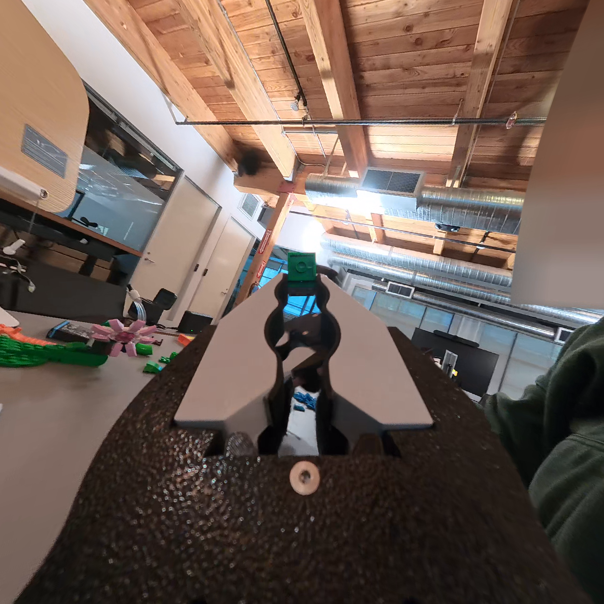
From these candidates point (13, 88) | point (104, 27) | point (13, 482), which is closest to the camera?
point (13, 482)

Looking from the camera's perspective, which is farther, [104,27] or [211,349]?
[104,27]

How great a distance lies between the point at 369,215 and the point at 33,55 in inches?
183.77

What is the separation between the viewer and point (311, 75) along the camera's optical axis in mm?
2800

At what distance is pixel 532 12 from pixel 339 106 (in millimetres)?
1483

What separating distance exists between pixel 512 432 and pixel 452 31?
9.934ft

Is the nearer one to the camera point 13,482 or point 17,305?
point 13,482

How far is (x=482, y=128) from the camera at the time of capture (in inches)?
102.68

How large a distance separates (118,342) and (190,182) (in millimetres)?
4723

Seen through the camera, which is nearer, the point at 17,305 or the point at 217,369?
the point at 217,369

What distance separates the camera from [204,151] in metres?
4.24

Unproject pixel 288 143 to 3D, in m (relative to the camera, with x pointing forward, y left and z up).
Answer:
(3.957, 0.214, 2.473)

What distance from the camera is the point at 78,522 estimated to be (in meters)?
0.05

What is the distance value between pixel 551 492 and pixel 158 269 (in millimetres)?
4825

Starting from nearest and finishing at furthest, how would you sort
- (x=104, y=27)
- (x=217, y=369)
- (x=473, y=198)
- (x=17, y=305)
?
(x=217, y=369)
(x=17, y=305)
(x=473, y=198)
(x=104, y=27)

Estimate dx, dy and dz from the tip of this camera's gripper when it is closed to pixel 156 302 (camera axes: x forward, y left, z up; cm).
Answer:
(52.1, 38.7, -1.6)

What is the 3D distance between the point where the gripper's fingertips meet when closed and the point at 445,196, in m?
3.24

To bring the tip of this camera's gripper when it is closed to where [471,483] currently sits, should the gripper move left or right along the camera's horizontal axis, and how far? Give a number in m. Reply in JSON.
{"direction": "right", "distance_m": 0.035}

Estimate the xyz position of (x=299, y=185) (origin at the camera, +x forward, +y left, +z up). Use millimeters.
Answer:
(4310, 45, 1982)

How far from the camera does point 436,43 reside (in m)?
2.13

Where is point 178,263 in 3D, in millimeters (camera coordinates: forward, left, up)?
(4497, 2186, 684)

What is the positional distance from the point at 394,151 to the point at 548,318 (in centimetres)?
411.7

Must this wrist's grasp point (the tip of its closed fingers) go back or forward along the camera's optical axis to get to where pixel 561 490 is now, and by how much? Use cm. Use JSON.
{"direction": "forward", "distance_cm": 3.1}

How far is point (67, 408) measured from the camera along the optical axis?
20.2 cm

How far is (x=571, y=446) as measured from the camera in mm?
203

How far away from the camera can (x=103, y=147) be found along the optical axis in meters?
3.16

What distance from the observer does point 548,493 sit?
0.19 meters
